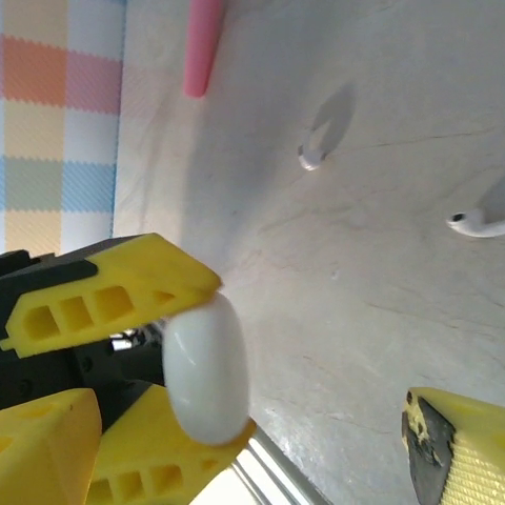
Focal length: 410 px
If your eyes travel up the frame, which of the white earbud near column 469, row 223 or the pink toy microphone is the final one they meet?
a: the white earbud b: the pink toy microphone
b
To pan the camera from the white earbud near column 469, row 223 toward the pink toy microphone, which way should it turn, right or left?
a: right b: left
b
If the camera's view of one object were obstructed by the other after lining them up, which would be doing the obstructing, the white earbud near column 469, row 223 or the pink toy microphone?
a: the white earbud b: the pink toy microphone
a
Subtracting the camera distance of the white earbud near column 469, row 223 from that of the pink toy microphone, is the result negative or positive?
a: positive b: negative
a
If you push the white earbud near column 469, row 223 sideways from its left side, as seen from the camera, does it move away from the gripper or toward the gripper?
a: toward the gripper b: away from the gripper
b
